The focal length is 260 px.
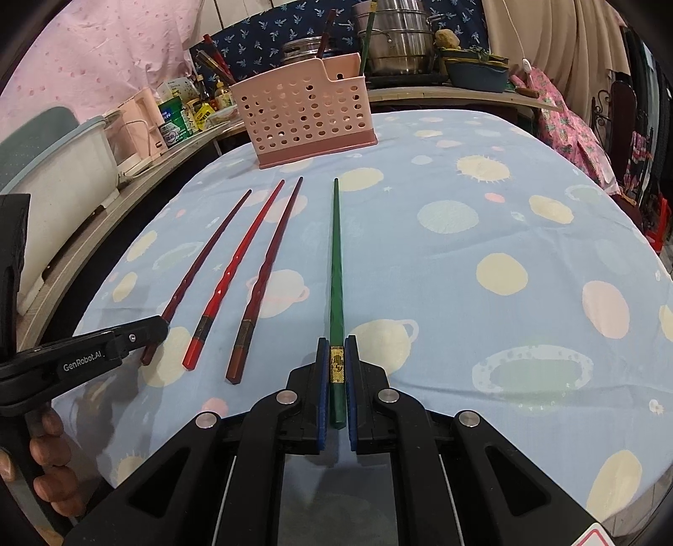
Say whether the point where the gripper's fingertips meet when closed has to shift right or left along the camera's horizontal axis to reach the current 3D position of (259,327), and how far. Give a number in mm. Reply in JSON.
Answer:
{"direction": "left", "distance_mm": 49}

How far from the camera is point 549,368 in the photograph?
92 mm

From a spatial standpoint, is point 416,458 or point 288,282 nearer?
point 416,458

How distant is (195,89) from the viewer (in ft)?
2.992

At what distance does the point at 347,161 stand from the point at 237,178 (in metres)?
0.180

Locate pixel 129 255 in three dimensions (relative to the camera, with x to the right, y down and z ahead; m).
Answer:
(-0.307, -0.039, 0.292)

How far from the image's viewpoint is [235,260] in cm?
20.2

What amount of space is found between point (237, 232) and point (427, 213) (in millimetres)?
176

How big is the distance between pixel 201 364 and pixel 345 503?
11.7cm

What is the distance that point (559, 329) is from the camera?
10.3 centimetres

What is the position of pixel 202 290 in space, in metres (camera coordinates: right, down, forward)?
(-0.110, 0.007, 0.192)

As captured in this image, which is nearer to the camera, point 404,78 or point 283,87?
point 283,87

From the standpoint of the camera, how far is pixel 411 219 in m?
0.194

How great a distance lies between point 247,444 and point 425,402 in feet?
0.262

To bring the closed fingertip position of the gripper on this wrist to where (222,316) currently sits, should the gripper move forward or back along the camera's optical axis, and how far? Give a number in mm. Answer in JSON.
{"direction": "forward", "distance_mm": 38}

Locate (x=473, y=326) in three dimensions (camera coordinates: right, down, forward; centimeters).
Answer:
(7.1, 2.3, 12.2)

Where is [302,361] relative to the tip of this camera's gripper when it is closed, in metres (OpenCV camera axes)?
(-0.020, 0.005, 0.002)

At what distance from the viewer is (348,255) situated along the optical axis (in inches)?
7.10

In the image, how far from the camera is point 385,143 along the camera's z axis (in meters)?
0.327

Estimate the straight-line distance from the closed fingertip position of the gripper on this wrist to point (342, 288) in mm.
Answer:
43

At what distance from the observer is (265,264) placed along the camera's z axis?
0.623ft

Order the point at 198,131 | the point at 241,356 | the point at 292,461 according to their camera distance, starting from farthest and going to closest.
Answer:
the point at 198,131 > the point at 241,356 > the point at 292,461

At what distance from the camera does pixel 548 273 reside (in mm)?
128

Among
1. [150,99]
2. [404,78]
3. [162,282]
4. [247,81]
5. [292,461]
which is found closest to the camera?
[292,461]

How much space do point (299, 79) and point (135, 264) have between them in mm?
325

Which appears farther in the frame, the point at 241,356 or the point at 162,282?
the point at 162,282

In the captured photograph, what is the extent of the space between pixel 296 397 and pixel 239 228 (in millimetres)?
212
